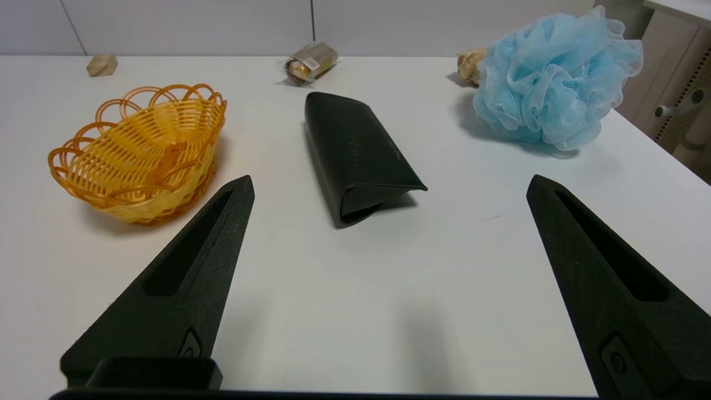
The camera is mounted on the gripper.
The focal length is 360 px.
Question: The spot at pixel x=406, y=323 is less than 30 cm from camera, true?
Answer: yes

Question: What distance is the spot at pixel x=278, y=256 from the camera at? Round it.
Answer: 26 cm

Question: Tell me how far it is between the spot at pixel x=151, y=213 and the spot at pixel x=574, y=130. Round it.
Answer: 36 cm

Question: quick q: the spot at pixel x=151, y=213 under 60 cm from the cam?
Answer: yes

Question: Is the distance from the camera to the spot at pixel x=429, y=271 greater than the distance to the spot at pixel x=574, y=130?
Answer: no

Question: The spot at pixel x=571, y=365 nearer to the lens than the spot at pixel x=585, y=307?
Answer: no

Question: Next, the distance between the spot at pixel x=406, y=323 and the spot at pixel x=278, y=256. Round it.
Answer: 10 cm

